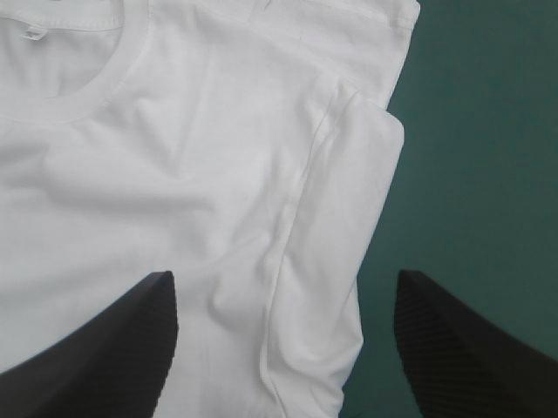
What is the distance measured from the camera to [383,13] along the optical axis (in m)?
0.33

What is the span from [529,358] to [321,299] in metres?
0.22

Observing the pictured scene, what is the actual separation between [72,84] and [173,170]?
0.11 m

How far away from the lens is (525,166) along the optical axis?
11.80 inches

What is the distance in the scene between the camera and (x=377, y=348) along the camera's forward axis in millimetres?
284

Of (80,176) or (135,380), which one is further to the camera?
(80,176)

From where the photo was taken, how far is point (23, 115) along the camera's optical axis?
1.079 feet

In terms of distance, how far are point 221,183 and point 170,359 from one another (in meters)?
0.20

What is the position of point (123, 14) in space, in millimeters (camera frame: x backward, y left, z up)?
(-339, 121, 136)

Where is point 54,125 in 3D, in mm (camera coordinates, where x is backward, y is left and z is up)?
(-322, 165, 47)

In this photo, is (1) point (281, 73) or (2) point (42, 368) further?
(1) point (281, 73)

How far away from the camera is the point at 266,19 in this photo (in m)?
0.34

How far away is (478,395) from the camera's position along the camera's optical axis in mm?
76

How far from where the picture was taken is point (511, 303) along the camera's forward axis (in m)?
0.28

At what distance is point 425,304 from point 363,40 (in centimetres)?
27.0

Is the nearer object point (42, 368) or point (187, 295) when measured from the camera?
point (42, 368)

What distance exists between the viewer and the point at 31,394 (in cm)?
6.5

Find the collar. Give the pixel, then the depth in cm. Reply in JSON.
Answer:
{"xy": [105, 86], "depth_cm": 32.9}
